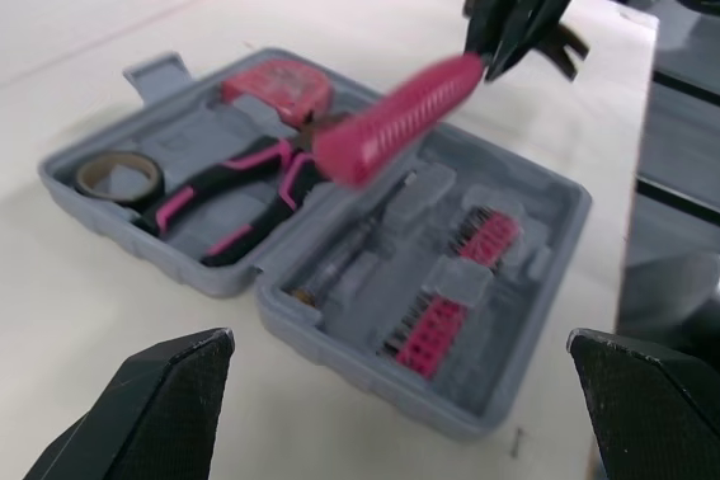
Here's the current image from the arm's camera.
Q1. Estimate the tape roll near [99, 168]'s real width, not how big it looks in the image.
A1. That'd be about 4.5 centimetres.

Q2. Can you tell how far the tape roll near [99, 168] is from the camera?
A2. It's about 25.8 centimetres away.

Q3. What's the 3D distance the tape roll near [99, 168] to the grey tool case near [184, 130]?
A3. Around 5.7 centimetres, point to point.

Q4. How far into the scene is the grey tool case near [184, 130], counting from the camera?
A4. About 29.3 centimetres.

